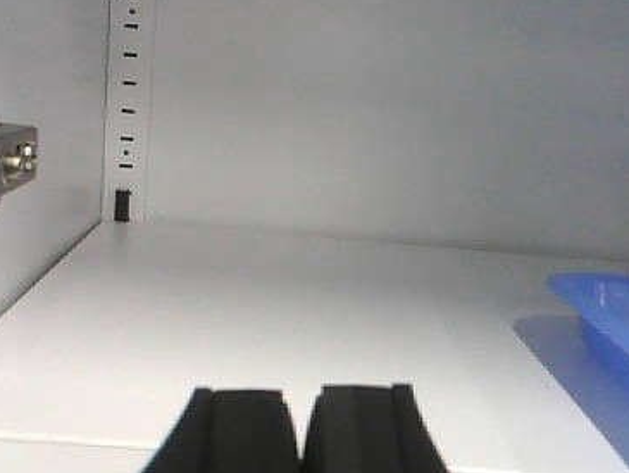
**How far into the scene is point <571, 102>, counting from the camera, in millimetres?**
around 615 millimetres

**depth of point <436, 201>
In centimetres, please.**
around 62.5 centimetres

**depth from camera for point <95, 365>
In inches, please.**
around 13.4 inches

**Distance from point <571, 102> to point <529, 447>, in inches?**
around 14.6 inches

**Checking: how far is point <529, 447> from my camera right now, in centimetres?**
around 30.4 centimetres

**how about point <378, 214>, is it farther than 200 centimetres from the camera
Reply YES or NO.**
NO

